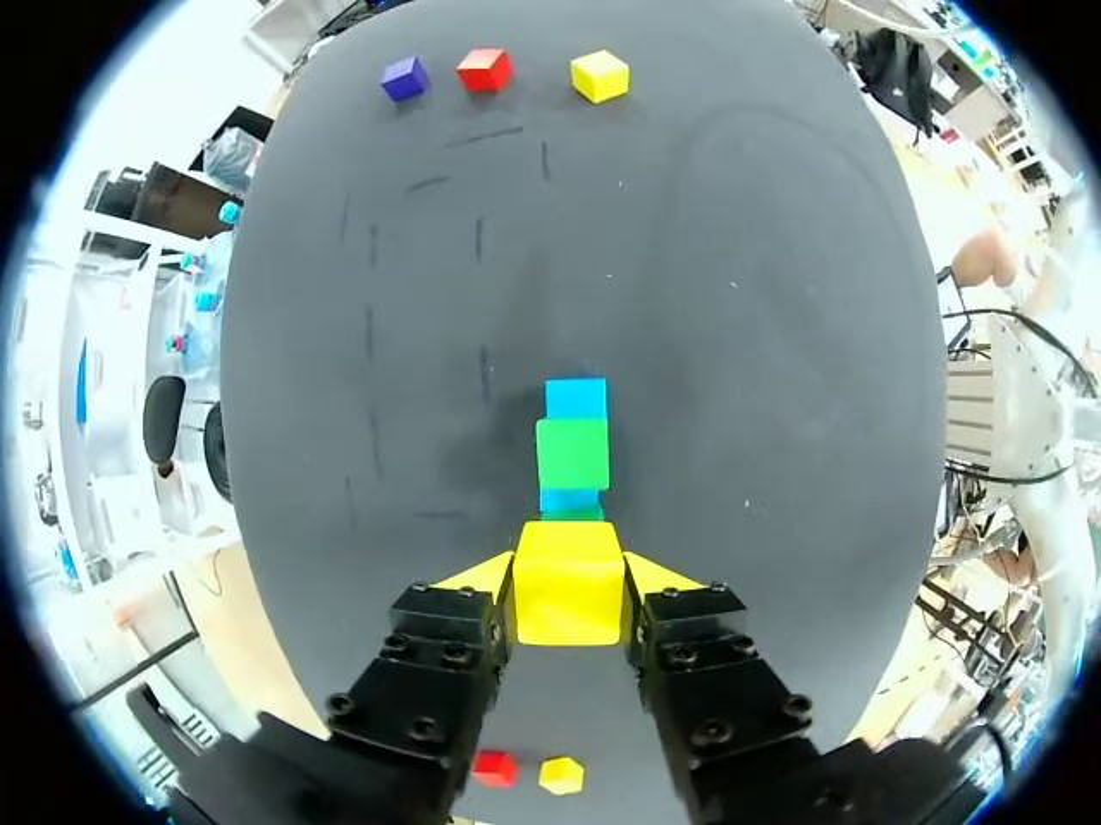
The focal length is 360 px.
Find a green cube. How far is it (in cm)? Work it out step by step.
Location: (572, 446)
Edges: (537, 454), (608, 454)
Apparent span = 608 − 537 = 71 px
Physical span ≈ 2.9 cm
Distance from the camera = focal length × physical span ÷ apparent span = 360 × 2.9 ÷ 71 = 14.7 cm
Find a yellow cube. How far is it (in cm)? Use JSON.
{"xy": [568, 566], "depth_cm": 9.4}
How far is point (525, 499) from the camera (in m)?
0.216
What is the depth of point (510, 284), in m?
0.207
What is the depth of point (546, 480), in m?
0.152
